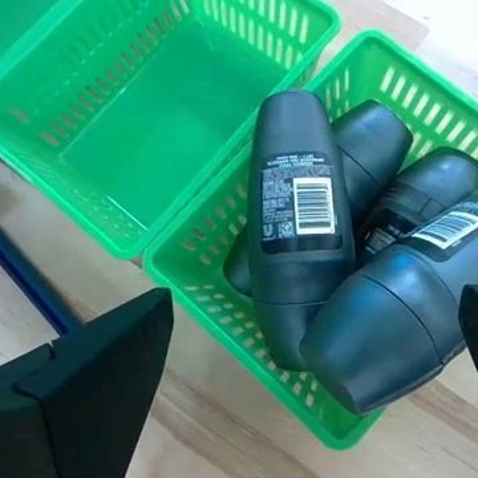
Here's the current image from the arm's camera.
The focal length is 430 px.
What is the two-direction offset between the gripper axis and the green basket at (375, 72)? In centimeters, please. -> right: 3.2 / up: 5.8
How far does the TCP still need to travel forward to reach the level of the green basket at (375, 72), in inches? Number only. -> 5.1
